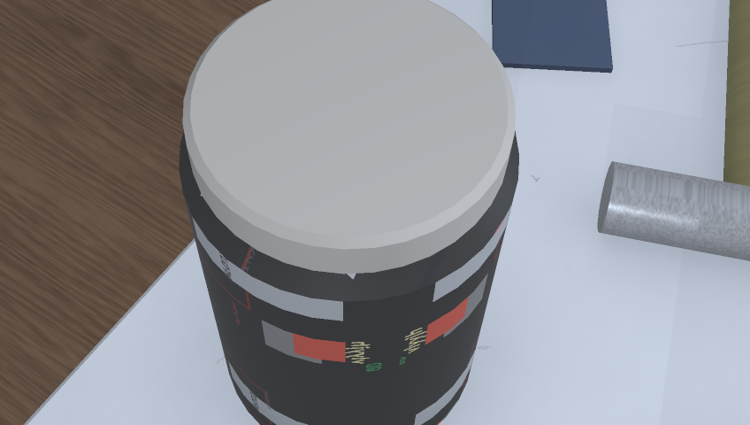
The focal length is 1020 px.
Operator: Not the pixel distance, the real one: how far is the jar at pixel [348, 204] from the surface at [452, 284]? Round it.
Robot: About 0.04m.
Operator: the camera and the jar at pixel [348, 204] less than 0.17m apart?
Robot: No.
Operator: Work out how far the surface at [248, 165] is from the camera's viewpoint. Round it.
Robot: About 0.23m.
